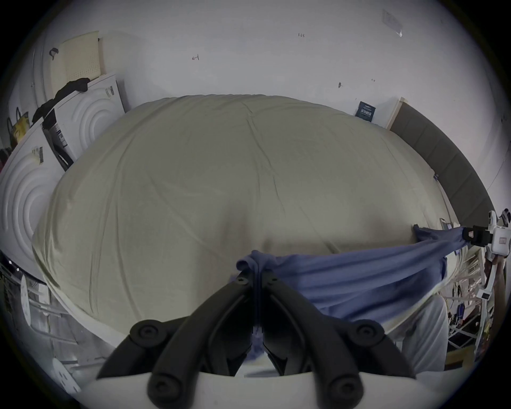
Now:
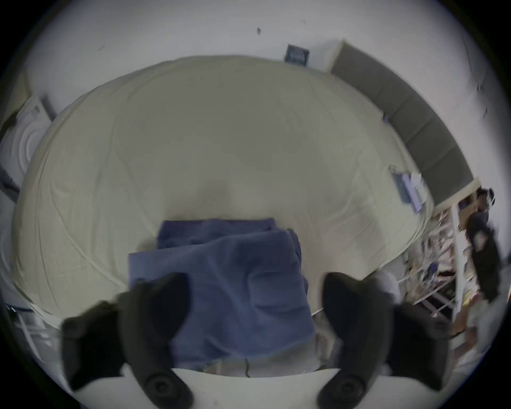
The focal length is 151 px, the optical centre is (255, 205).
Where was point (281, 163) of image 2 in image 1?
[388, 207]
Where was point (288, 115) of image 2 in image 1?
[379, 165]
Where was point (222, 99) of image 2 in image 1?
[334, 145]
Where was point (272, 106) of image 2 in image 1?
[367, 156]
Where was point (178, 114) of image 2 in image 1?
[309, 153]
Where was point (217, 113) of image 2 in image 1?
[338, 158]
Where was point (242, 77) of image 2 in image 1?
[332, 122]
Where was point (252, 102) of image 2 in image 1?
[354, 151]
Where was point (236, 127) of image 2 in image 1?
[356, 174]
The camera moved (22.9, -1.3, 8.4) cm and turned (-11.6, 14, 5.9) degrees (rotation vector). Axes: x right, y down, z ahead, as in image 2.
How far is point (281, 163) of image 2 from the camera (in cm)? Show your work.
Same point in image 1: (388, 207)
Lens distortion: too large to triangulate
Depth by eye ≈ 30.6 cm
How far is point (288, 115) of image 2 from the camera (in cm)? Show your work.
Same point in image 1: (379, 165)
Lens distortion: too large to triangulate
Depth by eye ≈ 40.0 cm
